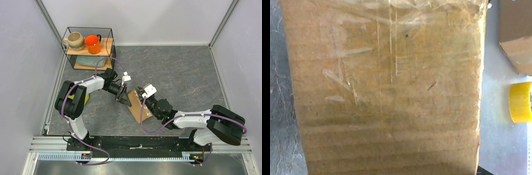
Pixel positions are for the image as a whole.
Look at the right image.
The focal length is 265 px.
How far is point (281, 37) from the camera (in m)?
0.184
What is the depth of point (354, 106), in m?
0.073
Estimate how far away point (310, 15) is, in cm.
6.7
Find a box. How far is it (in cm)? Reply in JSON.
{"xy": [387, 110], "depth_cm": 7.4}
